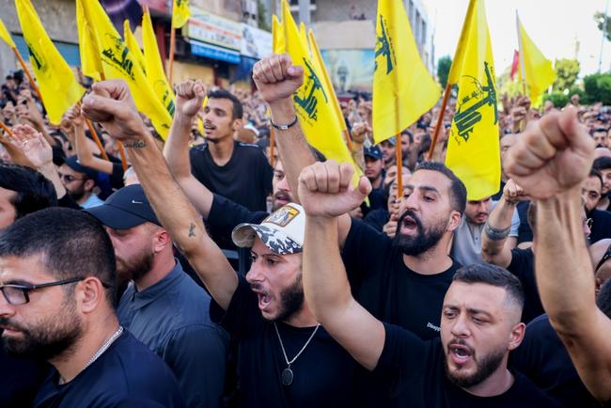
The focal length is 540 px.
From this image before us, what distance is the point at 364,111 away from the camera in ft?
29.9

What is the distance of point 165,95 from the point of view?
557cm

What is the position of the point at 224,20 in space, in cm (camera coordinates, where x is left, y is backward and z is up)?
(385, -2544, 869)

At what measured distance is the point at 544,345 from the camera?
2268 millimetres

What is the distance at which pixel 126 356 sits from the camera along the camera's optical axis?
6.02ft

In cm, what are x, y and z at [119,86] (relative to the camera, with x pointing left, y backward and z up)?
(82, -238, 52)

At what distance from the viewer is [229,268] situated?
2496 millimetres

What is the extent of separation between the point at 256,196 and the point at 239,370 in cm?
264

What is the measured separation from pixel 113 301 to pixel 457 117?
257 centimetres

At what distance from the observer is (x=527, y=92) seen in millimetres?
6543

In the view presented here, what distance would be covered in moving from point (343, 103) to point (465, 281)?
18421mm

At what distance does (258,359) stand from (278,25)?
11.3 ft

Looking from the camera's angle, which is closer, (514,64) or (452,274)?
(452,274)

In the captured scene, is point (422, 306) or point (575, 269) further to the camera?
point (422, 306)

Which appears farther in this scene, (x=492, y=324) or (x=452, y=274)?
(x=452, y=274)

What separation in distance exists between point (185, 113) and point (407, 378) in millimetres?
1906

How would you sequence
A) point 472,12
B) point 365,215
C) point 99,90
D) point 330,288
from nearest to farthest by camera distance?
point 330,288, point 99,90, point 472,12, point 365,215

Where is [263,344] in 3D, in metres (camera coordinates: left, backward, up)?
(0.18, -2.36, -0.62)

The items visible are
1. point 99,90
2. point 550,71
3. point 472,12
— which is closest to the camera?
point 99,90

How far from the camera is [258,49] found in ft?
95.3

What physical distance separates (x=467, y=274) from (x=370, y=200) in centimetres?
290

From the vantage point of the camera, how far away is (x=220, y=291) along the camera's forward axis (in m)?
2.42

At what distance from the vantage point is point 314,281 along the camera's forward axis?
6.33 ft
